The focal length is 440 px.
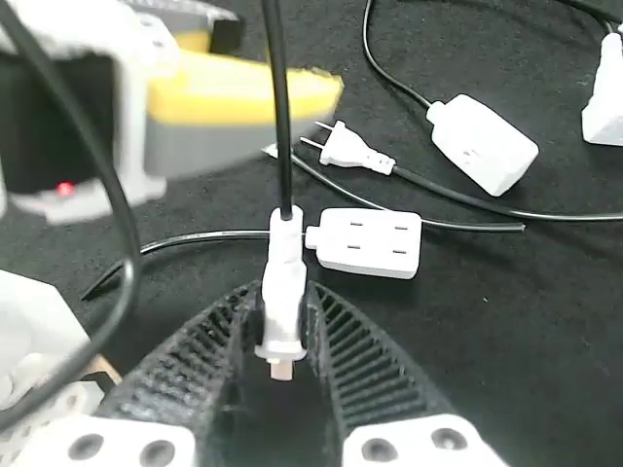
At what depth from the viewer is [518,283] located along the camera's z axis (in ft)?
0.713

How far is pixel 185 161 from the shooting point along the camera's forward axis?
0.391 feet

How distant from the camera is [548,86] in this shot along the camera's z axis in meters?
0.245

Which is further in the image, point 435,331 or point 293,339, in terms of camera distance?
point 435,331

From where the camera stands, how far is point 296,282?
12.7 cm

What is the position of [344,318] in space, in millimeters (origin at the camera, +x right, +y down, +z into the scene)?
(10, 24, 113)

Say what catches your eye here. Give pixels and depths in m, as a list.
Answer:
- white plug (283, 268): 0.127 m
- tabletop (544, 341): 0.209 m
- white three-outlet socket (367, 242): 0.211 m

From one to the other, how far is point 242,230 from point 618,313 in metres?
0.189

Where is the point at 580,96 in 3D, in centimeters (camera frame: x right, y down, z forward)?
(14.9, -7.1, 24.1)

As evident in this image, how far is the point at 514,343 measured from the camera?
0.689 ft

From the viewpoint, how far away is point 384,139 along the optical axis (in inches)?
9.69

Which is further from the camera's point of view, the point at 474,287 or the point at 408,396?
the point at 474,287

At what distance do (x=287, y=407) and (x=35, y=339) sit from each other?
0.132 metres

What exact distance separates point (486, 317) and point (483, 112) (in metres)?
0.099

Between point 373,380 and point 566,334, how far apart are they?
162mm

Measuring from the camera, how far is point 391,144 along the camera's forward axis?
0.245 meters

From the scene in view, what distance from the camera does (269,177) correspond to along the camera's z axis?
0.811 ft

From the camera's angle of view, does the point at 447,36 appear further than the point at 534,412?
Yes
